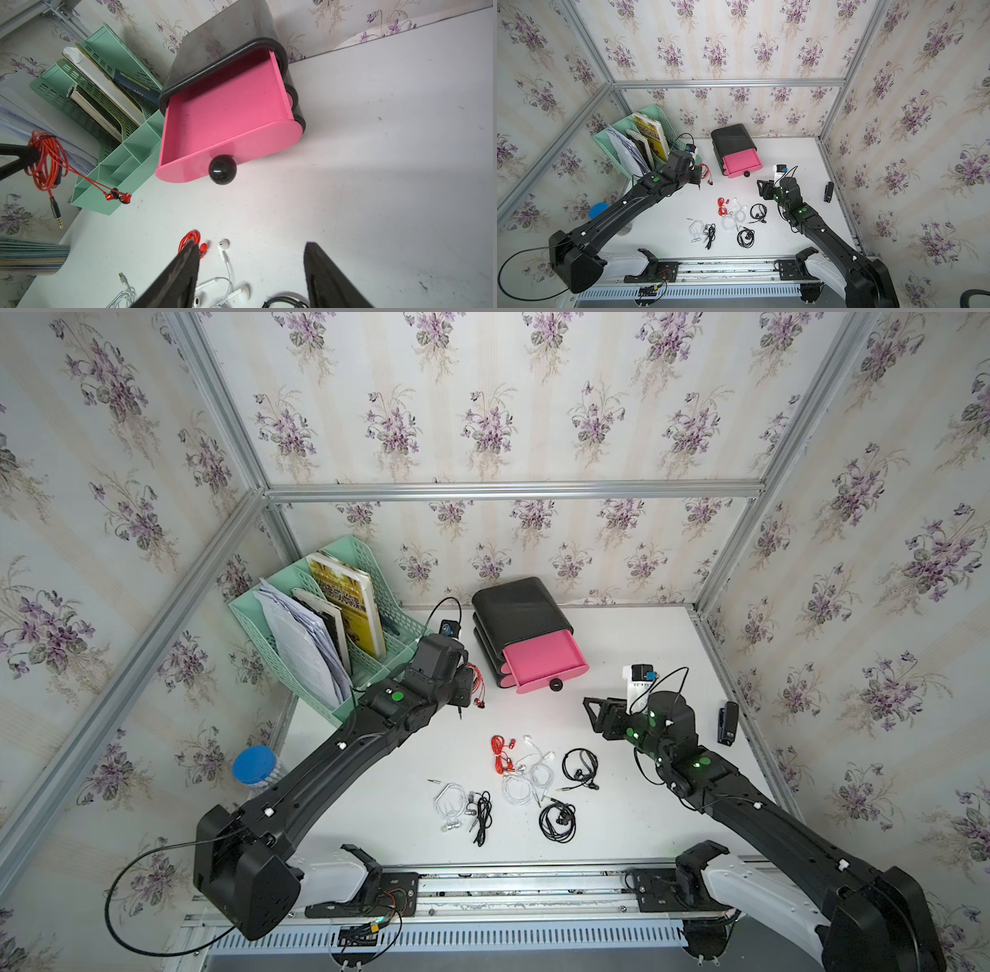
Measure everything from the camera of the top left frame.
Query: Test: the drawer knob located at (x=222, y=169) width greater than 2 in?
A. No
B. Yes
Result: A
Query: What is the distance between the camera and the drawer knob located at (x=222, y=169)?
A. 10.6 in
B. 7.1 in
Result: B
